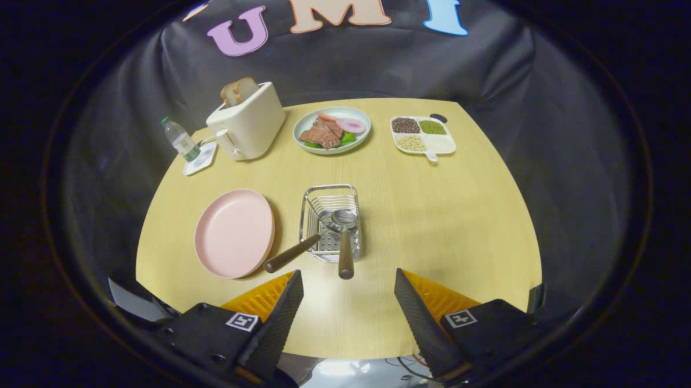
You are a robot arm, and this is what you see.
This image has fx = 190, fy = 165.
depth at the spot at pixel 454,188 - 14 in
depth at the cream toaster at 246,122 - 15 in
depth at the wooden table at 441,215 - 13 in
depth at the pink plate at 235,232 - 13 in
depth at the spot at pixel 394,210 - 14 in
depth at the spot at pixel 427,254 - 11 in
